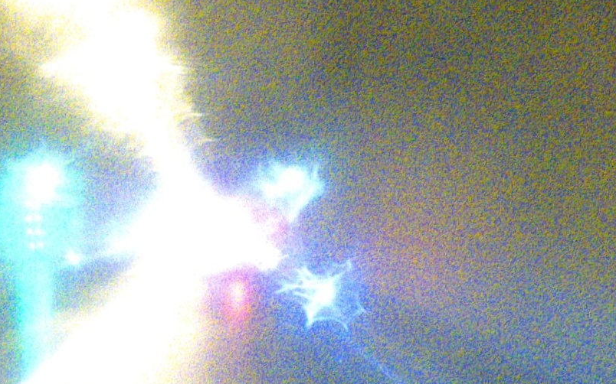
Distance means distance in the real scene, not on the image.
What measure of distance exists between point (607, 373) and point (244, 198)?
25756 mm

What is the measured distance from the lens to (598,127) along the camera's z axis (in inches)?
471

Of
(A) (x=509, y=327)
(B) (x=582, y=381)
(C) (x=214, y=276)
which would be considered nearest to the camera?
(B) (x=582, y=381)

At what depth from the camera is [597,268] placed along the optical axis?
11362 mm

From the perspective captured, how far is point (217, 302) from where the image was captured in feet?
119

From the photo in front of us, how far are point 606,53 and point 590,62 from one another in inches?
22.2

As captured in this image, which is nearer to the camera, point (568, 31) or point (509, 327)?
point (568, 31)

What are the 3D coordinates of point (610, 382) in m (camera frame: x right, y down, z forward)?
(2.59, 1.56, 10.73)

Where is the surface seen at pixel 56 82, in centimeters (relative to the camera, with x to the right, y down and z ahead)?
(-671, -280, 3275)

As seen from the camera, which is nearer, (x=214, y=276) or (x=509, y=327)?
(x=509, y=327)

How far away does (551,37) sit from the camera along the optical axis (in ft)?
42.1

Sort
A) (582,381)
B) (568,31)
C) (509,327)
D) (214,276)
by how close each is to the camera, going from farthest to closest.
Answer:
1. (214,276)
2. (509,327)
3. (568,31)
4. (582,381)

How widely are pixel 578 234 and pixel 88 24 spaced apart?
40.9ft

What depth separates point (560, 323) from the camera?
40.2 feet

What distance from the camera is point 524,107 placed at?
47.5 feet

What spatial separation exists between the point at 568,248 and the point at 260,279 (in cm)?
2405

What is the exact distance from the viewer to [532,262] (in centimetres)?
1365

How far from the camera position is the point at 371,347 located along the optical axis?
15.3 m

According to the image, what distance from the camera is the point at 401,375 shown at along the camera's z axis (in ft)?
41.1

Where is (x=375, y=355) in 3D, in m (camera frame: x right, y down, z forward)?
(0.78, 1.81, 14.41)

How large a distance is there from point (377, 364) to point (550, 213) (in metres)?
2.49

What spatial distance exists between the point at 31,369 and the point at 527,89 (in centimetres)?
627

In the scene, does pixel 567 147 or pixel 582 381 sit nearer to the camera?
pixel 582 381
